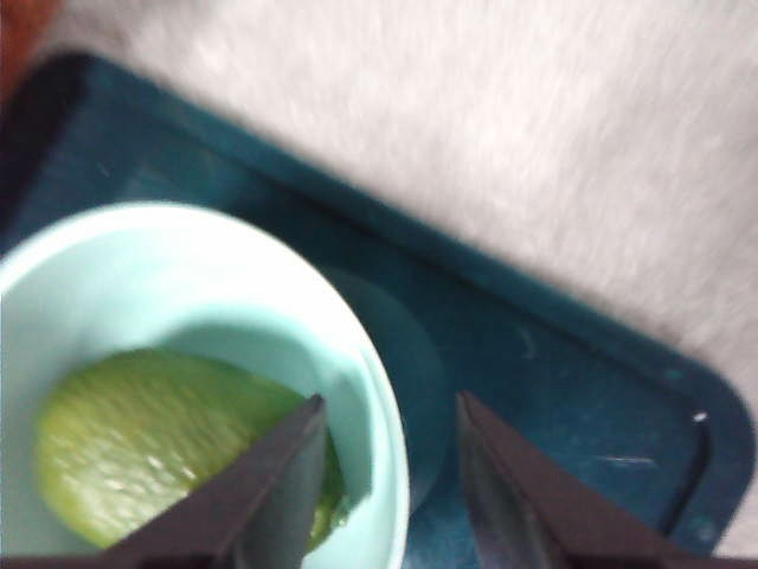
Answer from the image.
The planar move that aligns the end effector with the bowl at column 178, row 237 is 52 mm left and 35 mm up.
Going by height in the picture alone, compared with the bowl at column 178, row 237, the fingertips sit lower.
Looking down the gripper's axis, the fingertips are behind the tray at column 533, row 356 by 38 mm.
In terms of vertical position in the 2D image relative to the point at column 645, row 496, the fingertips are further up.
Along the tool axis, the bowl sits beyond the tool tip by 21 mm.
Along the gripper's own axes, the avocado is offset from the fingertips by 55 mm left, 8 mm down and 2 mm back.
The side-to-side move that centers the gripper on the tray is 43 mm right.
